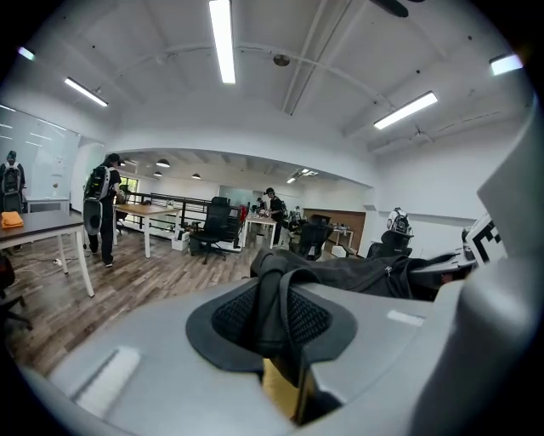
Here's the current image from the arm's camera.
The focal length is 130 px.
Estimate how far from the lens the point at 353,118 is. Report lengths in feet. No need to be exact. Write numbers in words. Answer: eight feet
Depth-wise, how much farther is the point at 348,154 than the point at 320,235 in feet? No need to be exact. Write numbers in words. Answer: three feet
Any idea how far the point at 348,154 is from the point at 202,251 in feet? No need to be exact. Write numbers in words. Answer: fourteen feet
Please tell me the depth of the point at 257,238 as seen from the camera. Report lengths in feet. No need to be exact. Write numbers in words. Answer: twelve feet
